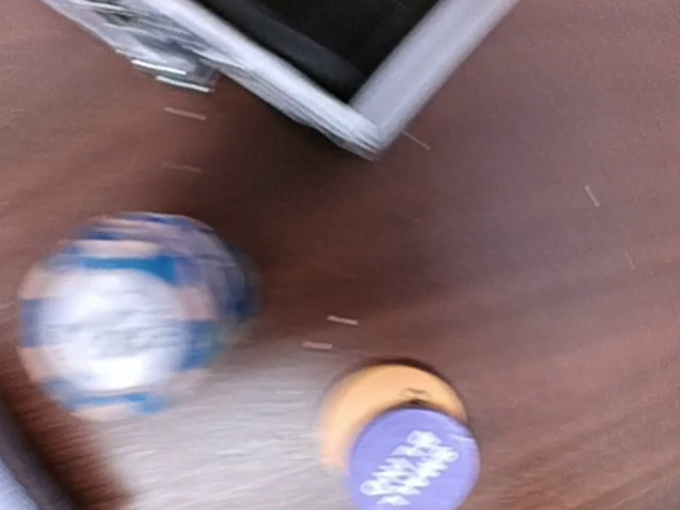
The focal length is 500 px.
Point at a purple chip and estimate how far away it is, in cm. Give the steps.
Position in the image: (414, 458)
Endpoints: (351, 467), (478, 467)
Span in pixels = 478 - 351 = 127 px
Actual span ~ 4.4 cm
Distance = focal length * actual span / span in pixels = 500 * 4.4 / 127 = 17.3 cm
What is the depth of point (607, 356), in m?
0.175
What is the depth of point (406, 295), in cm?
15.9
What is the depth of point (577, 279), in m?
0.167
